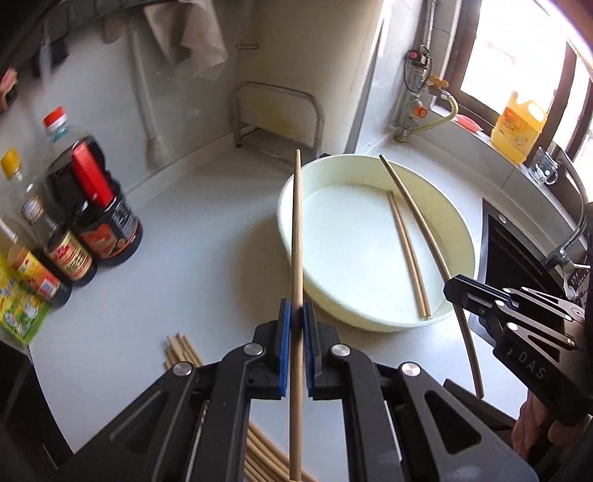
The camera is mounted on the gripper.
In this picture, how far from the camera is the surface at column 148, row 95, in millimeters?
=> 252 mm or so.
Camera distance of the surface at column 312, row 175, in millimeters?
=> Looks like 338 mm.
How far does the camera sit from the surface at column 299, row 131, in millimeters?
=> Around 367 mm.
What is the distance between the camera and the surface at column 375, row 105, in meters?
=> Looks like 0.376 m.
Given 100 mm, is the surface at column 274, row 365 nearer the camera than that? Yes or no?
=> yes
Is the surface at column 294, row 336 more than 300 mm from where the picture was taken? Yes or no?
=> no
